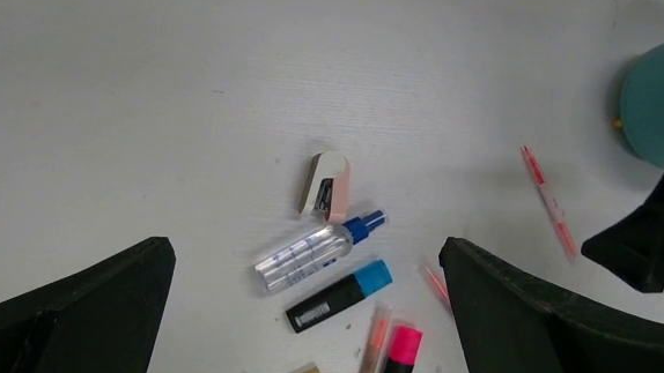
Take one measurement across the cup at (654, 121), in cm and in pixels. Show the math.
Real span ≈ 12.5 cm
Endpoints: (654, 47), (654, 164)
Apparent span = 164 - 47 = 117 px
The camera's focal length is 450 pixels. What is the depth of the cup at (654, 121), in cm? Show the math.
Distance from the camera = focal length × real span / apparent span = 450 × 12.5 / 117 = 48.1 cm
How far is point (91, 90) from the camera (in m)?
0.39
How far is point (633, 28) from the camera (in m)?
0.52
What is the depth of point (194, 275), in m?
0.41
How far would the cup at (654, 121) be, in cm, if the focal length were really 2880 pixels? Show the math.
Distance from the camera = focal length × real span / apparent span = 2880 × 12.5 / 117 = 307.7 cm
